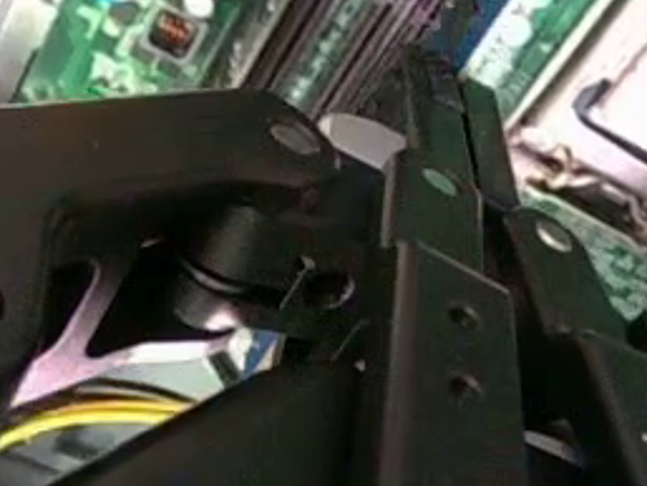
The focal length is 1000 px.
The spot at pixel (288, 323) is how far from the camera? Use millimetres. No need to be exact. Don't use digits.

One hundred fifteen millimetres.

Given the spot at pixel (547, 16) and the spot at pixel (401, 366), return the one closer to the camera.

The spot at pixel (401, 366).

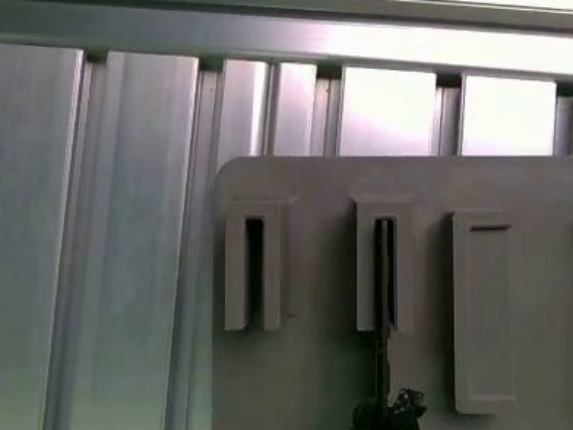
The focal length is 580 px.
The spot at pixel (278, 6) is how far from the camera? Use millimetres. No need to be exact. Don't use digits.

One hundred eighty-eight millimetres.

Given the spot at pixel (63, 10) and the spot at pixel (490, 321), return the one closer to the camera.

The spot at pixel (490, 321).

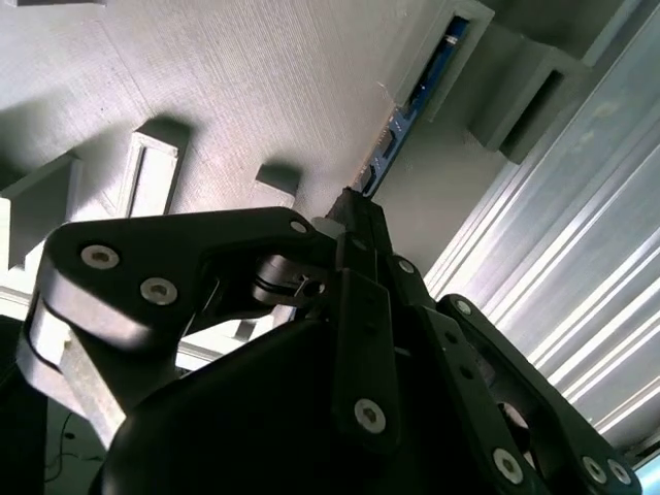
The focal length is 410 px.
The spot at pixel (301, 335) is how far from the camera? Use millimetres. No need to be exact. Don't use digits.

Eighty-five millimetres.

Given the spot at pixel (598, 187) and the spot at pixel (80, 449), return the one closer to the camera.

The spot at pixel (598, 187).

